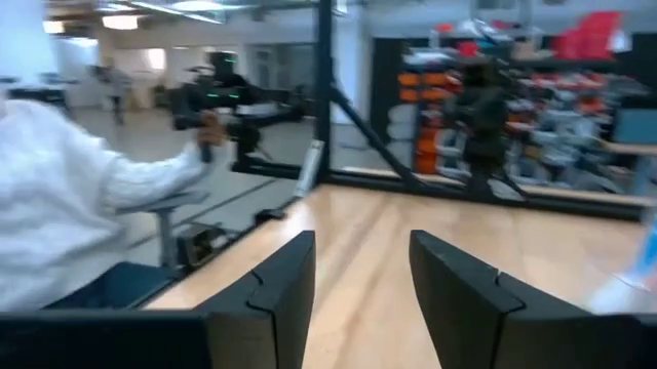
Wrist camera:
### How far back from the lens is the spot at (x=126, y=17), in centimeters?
About 416.3 centimeters.

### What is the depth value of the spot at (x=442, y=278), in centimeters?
The spot at (x=442, y=278) sits about 8.1 centimeters away.

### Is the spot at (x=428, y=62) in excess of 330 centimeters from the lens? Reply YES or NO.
NO

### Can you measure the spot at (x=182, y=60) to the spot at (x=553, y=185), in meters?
Best guess: 4.423 meters.

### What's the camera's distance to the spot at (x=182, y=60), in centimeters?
Roughly 439.4 centimeters.

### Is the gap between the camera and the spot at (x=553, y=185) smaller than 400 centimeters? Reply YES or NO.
YES

